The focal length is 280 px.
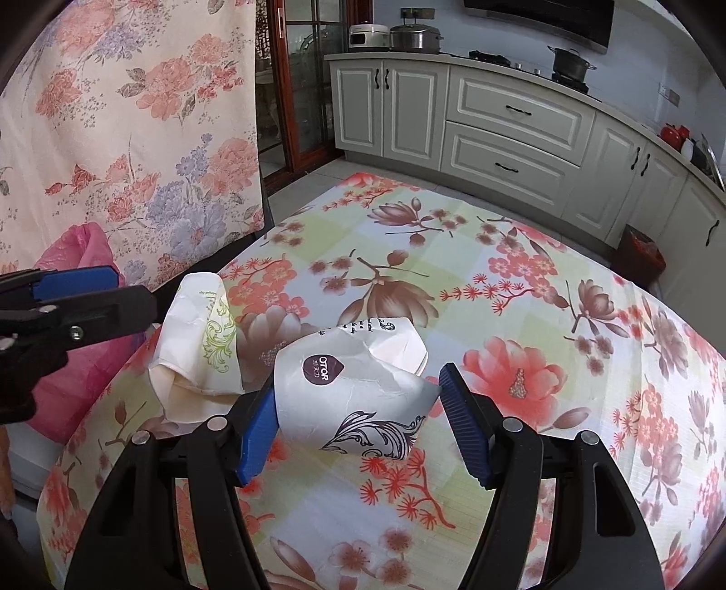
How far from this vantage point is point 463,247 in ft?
0.79

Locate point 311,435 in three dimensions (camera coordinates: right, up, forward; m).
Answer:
(-0.020, -0.051, 0.096)

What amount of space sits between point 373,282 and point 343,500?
0.16 metres

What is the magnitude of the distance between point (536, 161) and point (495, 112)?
12.44 inches

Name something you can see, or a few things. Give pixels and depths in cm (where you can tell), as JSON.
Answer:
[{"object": "bin", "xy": [76, 378]}, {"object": "paper cup", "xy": [200, 345], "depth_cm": 14.1}, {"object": "white cup", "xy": [354, 385], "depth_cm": 10.1}]

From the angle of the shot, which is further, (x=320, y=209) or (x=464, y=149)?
(x=464, y=149)

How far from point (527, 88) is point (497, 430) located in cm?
145.4

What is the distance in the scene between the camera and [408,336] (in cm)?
12.5

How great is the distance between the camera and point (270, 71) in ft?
4.11

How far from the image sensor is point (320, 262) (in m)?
0.23

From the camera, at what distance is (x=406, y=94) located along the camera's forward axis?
3.967 ft

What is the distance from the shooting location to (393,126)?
1.41 metres

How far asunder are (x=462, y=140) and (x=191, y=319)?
4.994 ft

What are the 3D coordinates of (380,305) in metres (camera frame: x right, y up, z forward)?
(0.011, -0.004, 0.203)

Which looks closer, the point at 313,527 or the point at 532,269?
the point at 313,527

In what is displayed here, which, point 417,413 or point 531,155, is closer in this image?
point 417,413

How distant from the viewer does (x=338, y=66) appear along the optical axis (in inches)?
49.12

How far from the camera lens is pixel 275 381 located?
3.87 inches
